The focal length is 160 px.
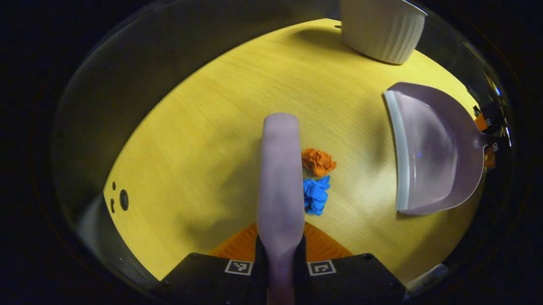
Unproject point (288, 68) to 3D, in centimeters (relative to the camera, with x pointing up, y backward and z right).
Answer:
(17.9, -24.8, 2.9)

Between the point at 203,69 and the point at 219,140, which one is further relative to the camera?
the point at 203,69

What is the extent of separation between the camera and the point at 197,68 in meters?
0.290

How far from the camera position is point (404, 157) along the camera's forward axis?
156mm

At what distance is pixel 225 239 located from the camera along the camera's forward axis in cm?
16.4

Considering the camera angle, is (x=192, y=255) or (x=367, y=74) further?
(x=367, y=74)

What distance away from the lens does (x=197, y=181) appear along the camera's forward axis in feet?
0.652

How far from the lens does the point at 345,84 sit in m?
0.214

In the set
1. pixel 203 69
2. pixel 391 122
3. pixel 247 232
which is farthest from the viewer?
pixel 203 69

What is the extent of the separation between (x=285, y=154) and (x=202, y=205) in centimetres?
14.5

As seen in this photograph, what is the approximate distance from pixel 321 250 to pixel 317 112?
0.189 m

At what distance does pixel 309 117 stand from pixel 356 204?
5.64 inches

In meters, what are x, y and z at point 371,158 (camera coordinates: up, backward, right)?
(-0.008, -0.169, 0.128)

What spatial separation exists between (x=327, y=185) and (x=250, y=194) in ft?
0.298

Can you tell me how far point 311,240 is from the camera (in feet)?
0.320

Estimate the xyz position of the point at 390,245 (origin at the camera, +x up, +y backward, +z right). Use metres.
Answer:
(-0.140, -0.119, 0.154)

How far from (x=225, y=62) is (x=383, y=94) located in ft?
1.113

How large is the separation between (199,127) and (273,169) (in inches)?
6.98

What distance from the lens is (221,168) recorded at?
0.652 feet

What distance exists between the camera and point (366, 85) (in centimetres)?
20.8

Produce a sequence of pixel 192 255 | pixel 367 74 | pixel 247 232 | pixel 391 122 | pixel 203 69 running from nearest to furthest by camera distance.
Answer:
pixel 192 255 < pixel 247 232 < pixel 391 122 < pixel 367 74 < pixel 203 69

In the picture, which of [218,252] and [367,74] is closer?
[218,252]

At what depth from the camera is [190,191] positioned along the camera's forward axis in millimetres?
195
